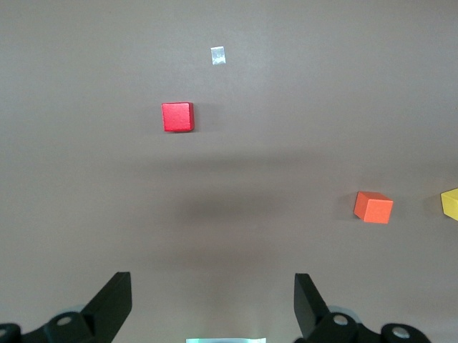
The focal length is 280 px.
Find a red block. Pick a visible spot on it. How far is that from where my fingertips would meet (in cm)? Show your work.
Where the fingertips would meet: pixel (213, 279), depth ~ 16.4 cm
Red block: pixel (177, 113), depth ~ 48.3 cm
Ahead = object depth - fingertip depth = 48.3 - 16.4 = 31.9 cm
Right of the fingertips ~ -8.4 cm
Down from the fingertips ~ -16.8 cm
Distance = sqrt(ahead**2 + right**2 + down**2) = sqrt(31.9**2 + (-8.4)**2 + (-16.8)**2) = 37.0 cm
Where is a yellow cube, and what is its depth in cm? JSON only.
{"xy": [447, 199], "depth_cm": 56.6}
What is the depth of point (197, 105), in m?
0.529
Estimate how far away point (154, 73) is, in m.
0.513
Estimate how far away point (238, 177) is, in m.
0.566
